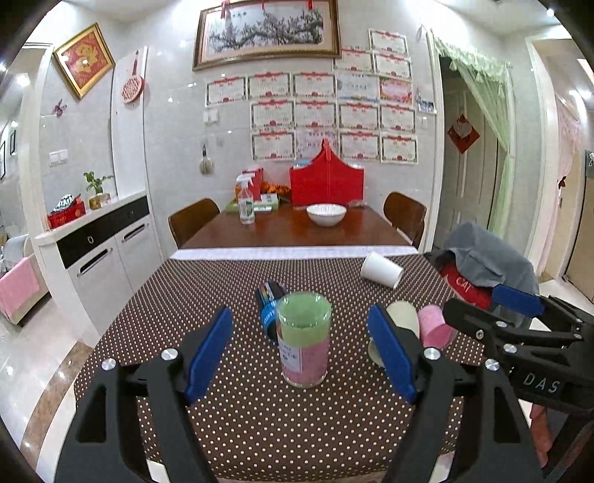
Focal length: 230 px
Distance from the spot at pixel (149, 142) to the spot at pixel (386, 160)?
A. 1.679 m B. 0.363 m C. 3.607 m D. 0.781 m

A

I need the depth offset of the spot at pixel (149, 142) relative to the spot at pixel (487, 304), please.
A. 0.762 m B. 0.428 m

A

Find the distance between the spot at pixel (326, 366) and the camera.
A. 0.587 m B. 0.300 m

B

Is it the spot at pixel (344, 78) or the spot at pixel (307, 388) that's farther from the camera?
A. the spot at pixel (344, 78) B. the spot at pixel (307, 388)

A

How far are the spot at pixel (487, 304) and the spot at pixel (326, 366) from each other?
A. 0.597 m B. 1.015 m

A

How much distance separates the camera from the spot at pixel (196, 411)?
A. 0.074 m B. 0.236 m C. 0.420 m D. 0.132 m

B

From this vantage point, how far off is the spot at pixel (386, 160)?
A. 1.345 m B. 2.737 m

A

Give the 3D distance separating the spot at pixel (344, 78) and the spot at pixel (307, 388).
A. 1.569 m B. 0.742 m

A

